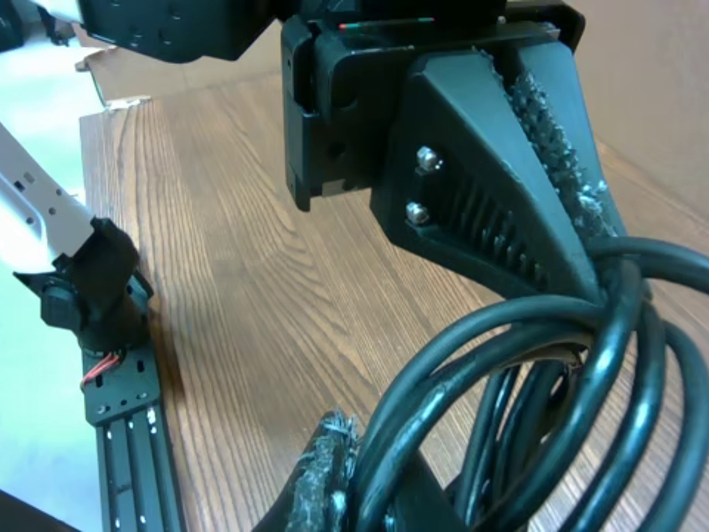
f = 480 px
Between the black mounting rail seen at (132, 430) and the point at (225, 126), what's the distance?
[A] 0.586 metres [B] 0.386 metres
[A]

Between the point at (448, 55) and the black mounting rail seen at (132, 430), which is at greater depth?
[A] the black mounting rail seen at (132, 430) [B] the point at (448, 55)
[A]

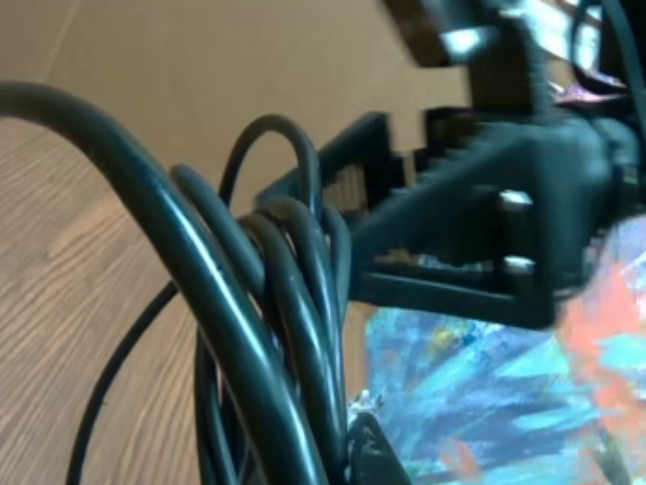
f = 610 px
Between the cardboard wall seen at (117, 0) and the point at (13, 166), what's the distance?
[A] 0.114 metres [B] 0.248 metres [C] 0.168 metres [D] 0.078 metres
[B]

Between the point at (340, 415) and the point at (401, 56), which is at greater depth?
[A] the point at (401, 56) [B] the point at (340, 415)
[A]

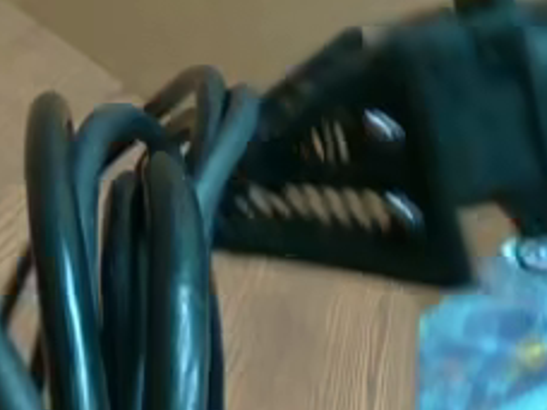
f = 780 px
Between the point at (440, 137) and the point at (464, 329), what's the distance?
[A] 1.639 metres [B] 2.329 metres [C] 0.811 metres [D] 1.153 metres
[C]

Between the point at (464, 329) and the point at (529, 82), which is at greater depth?
[A] the point at (529, 82) [B] the point at (464, 329)
[B]

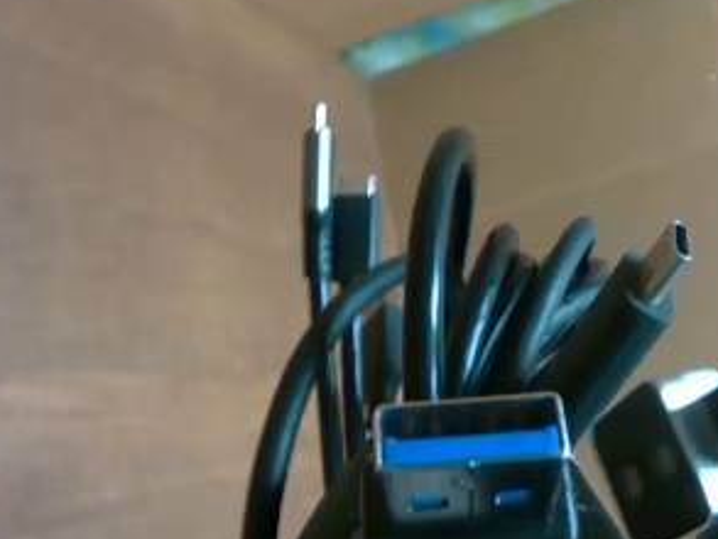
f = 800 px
Between the point at (116, 513) and the point at (241, 135), what's the distance?
[A] 0.337 metres [B] 0.734 metres
[A]

Between the point at (84, 532) and the point at (270, 192), which is at greater depth?
[A] the point at (84, 532) [B] the point at (270, 192)
[B]

